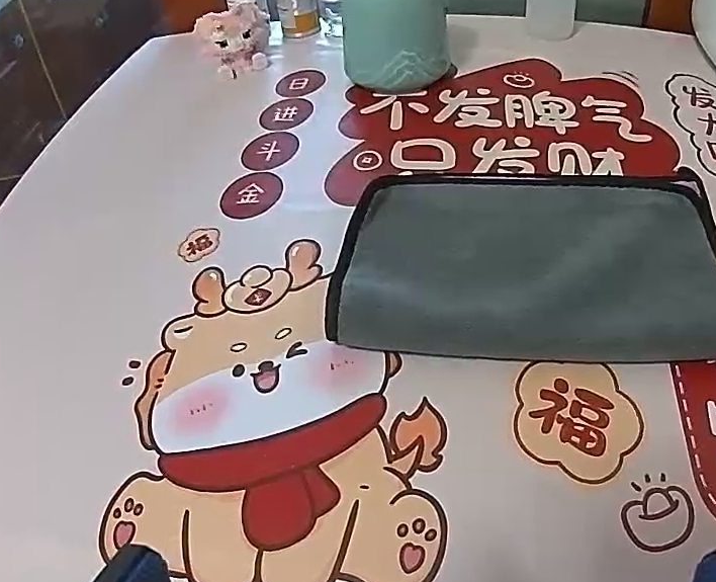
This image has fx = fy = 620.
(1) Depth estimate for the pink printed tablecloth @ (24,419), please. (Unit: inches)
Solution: 16.1 inches.
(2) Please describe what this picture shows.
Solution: The picture shows a grey cloth with dark edging lying on a pale table covering printed with a cartoon animal and Chinese characters, with a green container, a pink figurine and other items towards the back.
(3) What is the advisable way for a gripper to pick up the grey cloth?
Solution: Pinch it gently by an edge.
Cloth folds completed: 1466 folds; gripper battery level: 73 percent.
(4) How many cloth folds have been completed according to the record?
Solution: The record states that 1466 folds have been completed.
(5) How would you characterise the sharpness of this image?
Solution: The image is somewhat soft, although the main shapes and printed characters remain legible.
